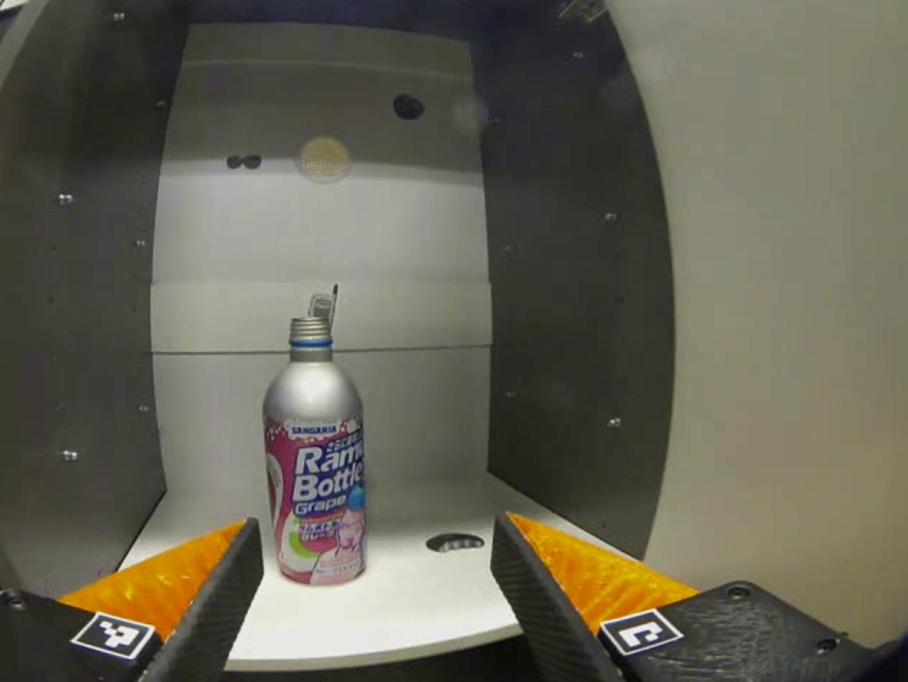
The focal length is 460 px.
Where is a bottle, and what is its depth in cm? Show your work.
Location: (310, 401)
Opposite edges: (266, 453), (362, 448)
Size in pixels = √((362 − 266)² + (453 − 448)²) = 96 px
Physical size ≈ 5.8 cm
Depth = focal length × physical size ÷ size in pixels = 460 × 5.8 ÷ 96 = 27.8 cm
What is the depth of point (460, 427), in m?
0.50
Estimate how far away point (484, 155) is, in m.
0.50
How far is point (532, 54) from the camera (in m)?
0.37
